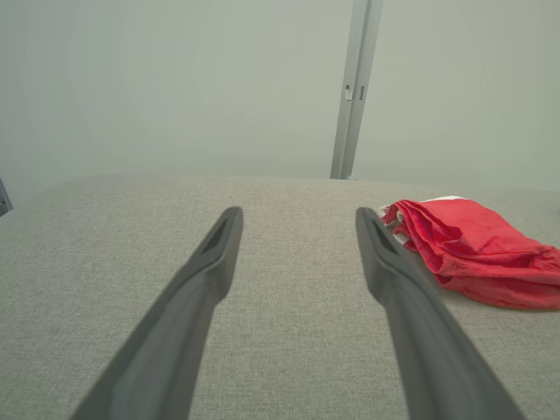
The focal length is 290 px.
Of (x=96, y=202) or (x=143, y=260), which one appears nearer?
(x=143, y=260)

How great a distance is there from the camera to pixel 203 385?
0.205 meters

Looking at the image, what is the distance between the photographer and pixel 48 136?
31.02 inches

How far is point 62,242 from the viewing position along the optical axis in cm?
33.0

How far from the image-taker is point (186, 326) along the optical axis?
2.61 inches

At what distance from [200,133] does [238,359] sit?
67.6 cm

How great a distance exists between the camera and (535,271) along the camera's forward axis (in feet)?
0.790

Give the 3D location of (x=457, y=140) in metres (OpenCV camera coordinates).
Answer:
(0.531, -0.208, 0.808)

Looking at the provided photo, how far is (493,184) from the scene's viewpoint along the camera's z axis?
0.878 meters

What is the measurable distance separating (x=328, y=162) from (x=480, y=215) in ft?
1.726

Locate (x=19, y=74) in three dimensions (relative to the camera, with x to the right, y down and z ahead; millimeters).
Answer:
(-662, -343, 708)

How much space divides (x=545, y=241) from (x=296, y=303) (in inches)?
14.19

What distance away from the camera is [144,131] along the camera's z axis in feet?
2.566

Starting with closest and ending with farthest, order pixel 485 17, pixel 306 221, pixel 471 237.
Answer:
pixel 471 237
pixel 306 221
pixel 485 17

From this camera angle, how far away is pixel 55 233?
1.139 feet

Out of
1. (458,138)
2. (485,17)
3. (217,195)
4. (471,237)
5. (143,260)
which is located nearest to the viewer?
(471,237)

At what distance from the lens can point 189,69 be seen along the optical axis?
70.4 cm

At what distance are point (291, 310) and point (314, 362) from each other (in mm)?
48

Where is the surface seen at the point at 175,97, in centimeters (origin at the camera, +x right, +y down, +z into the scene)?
(-26.8, -29.4, 73.7)

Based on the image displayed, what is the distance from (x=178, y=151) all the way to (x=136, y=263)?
1.881 feet

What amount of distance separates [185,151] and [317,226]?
576 mm

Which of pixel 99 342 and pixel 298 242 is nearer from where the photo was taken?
pixel 99 342
